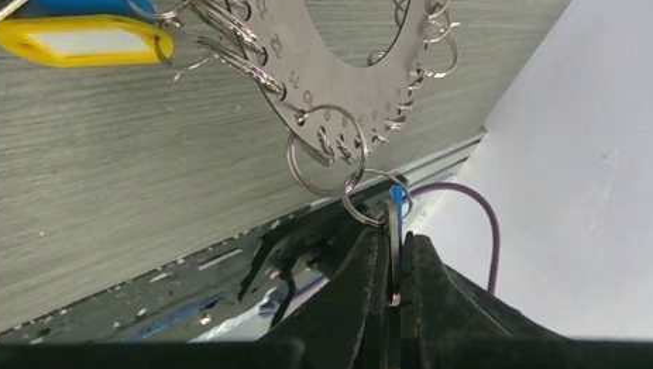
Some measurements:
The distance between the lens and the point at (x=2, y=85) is eighteen centimetres.
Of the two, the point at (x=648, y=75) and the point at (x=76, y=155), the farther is the point at (x=648, y=75).
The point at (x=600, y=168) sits sixty-six centimetres from the camera.
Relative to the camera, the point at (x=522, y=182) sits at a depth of seventy-one centimetres.
